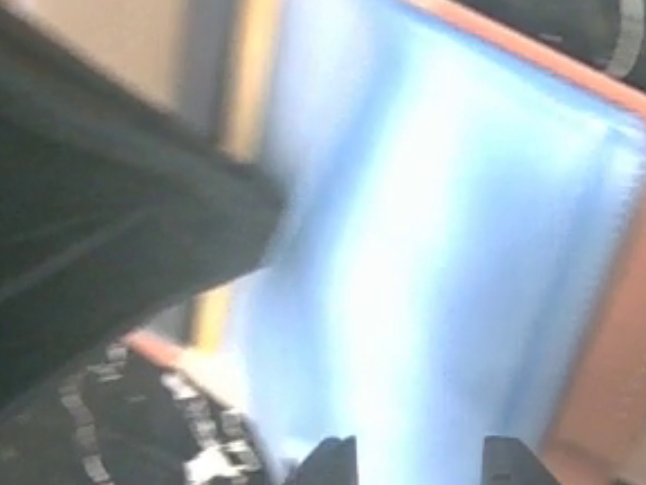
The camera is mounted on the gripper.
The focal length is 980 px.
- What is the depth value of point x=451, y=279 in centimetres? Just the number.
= 17.1
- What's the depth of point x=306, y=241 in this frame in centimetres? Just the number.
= 18.8
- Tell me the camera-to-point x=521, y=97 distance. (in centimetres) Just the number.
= 15.7
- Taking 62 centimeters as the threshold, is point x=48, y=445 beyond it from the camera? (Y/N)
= N.
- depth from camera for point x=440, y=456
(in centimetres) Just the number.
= 18.1
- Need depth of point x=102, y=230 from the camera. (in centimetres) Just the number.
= 15.8
